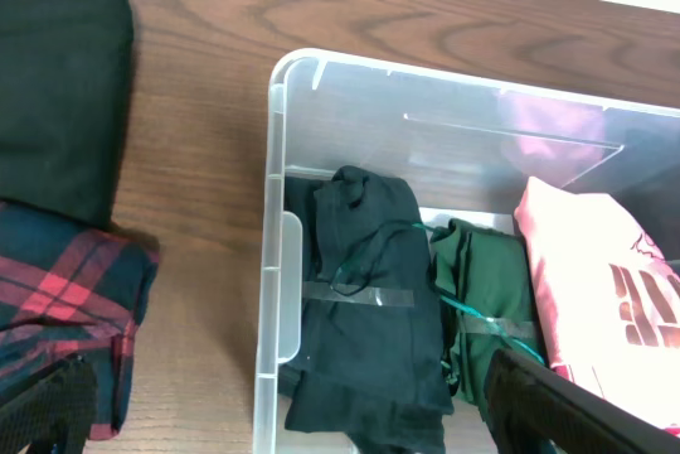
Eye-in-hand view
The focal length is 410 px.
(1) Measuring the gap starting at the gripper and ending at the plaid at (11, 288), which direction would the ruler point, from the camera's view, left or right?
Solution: Left.
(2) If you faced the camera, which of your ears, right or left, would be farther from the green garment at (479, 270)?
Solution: Right.
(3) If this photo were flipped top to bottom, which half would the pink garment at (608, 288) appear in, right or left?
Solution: Right.
